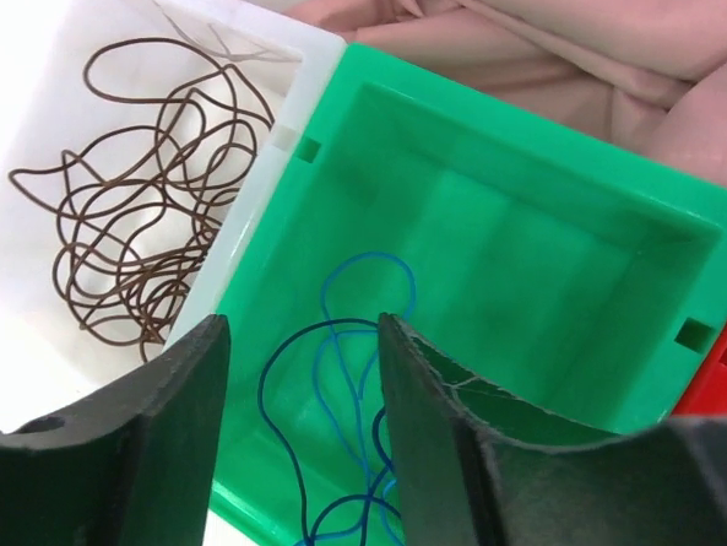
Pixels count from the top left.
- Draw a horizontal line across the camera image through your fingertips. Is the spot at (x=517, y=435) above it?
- No.
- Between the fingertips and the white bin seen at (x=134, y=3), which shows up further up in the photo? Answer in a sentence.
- The white bin seen at (x=134, y=3) is further up in the photo.
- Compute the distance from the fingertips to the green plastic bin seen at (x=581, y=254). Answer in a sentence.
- That's about 0.122 m.
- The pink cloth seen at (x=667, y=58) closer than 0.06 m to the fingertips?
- no
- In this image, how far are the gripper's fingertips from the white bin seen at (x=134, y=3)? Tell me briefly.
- Something like 0.146 m.
